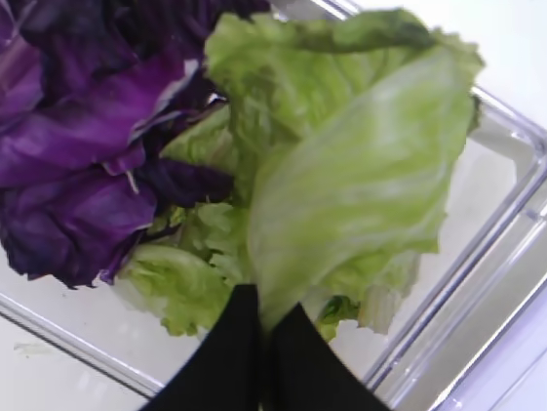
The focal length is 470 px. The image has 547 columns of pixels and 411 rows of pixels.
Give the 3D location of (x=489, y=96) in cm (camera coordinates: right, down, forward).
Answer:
(8.0, -4.1, 17.8)

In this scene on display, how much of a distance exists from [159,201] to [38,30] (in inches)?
2.56

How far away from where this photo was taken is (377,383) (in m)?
0.21

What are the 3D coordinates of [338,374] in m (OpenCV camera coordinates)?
(0.011, 0.028, 0.080)

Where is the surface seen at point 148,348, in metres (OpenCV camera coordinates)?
(-0.055, 0.062, 0.211)

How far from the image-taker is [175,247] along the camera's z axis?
0.17 meters

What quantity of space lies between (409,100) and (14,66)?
12.4cm

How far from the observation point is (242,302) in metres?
0.11

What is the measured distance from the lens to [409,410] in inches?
8.43

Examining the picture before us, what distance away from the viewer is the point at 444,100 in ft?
0.32

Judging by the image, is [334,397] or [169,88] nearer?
[334,397]

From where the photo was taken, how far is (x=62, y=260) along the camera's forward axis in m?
0.17

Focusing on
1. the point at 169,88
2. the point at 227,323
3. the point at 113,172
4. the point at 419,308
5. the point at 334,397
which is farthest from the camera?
the point at 419,308

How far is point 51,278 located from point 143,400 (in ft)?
0.23

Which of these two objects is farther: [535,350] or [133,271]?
[535,350]

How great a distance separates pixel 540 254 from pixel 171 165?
148 millimetres

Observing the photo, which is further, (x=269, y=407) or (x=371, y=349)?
(x=371, y=349)

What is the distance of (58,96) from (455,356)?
185mm

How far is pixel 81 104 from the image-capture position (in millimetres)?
149

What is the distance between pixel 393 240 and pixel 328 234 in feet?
0.05

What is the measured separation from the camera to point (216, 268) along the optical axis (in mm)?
167

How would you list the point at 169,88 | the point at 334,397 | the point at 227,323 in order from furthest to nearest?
the point at 169,88, the point at 227,323, the point at 334,397

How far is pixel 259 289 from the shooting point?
4.74 inches
